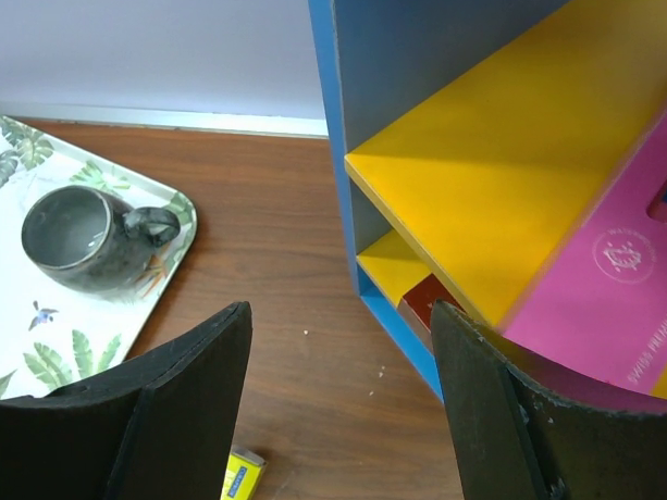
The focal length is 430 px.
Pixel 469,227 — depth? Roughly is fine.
0.15 metres

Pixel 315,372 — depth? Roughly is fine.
0.41 metres

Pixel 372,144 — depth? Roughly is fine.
0.17 metres

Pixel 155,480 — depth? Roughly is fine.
0.08 metres

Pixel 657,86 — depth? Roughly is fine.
0.16 metres

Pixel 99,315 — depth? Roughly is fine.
0.44 metres

